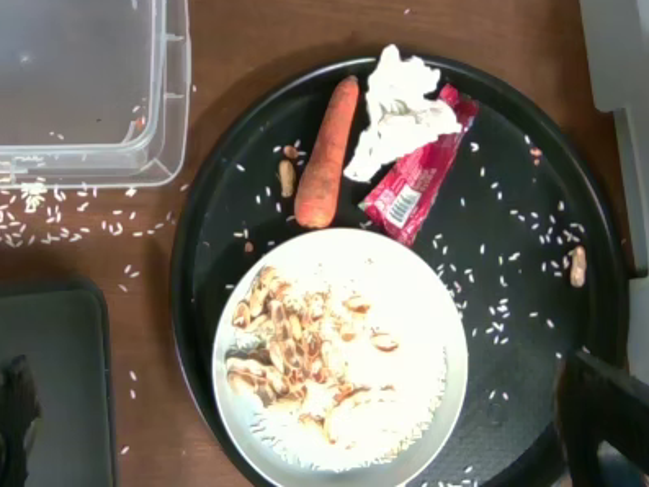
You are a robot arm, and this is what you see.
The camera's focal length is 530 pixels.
* **sideways move to the round black tray seen at (501,451):** 15.6 cm to the right.
* **the red wrapper seen at (399,201) along-axis offset from the gripper tips:** 29.9 cm.
* **the red wrapper seen at (399,201) horizontal side vs hand:** Right.
* **wrist frame vert delta from the gripper's centerline to the round black tray seen at (501,451):** 28.6 cm down.
* **axial distance tip to the round black tray seen at (501,451):** 20.8 cm.
